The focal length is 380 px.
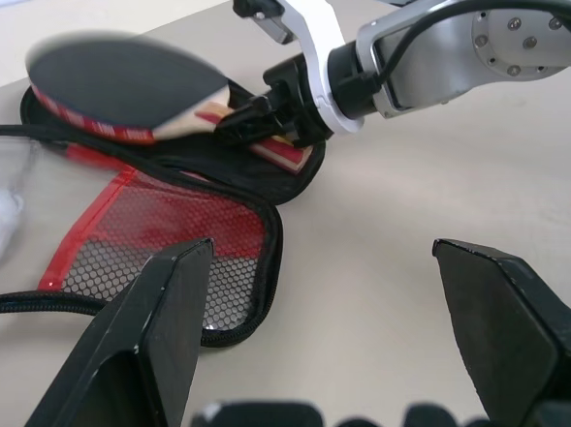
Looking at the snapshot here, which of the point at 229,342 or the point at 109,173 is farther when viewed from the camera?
the point at 109,173

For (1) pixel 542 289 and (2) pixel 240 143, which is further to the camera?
(2) pixel 240 143

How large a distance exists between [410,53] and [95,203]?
0.22 m

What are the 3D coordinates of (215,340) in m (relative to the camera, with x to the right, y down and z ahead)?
(-0.037, 0.067, 0.201)

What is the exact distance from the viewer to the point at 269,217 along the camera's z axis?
0.27 meters

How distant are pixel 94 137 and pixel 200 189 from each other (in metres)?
0.10

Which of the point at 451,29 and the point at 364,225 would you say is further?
the point at 364,225

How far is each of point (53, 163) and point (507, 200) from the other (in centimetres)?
35.8

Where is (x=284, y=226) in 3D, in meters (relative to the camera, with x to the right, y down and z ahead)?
(-0.001, 0.009, 0.269)

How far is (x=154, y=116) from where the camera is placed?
0.967 feet

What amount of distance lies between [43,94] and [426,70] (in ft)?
0.89

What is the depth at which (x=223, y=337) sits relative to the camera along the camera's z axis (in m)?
0.20

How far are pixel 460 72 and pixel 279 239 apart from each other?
0.479ft

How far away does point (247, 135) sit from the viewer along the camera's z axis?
0.948 feet

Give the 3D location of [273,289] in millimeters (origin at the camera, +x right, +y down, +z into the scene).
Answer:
(-7, 45, 229)

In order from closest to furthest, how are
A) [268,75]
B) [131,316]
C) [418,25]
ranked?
[131,316], [418,25], [268,75]

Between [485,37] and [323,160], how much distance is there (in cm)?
15.7

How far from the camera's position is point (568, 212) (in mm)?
304

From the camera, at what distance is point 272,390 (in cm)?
19.2

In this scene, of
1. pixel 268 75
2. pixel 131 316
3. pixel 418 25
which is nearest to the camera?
pixel 131 316

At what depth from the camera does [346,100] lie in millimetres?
240

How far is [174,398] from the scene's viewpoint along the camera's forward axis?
0.231ft

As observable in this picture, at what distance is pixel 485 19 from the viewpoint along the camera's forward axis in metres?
0.19
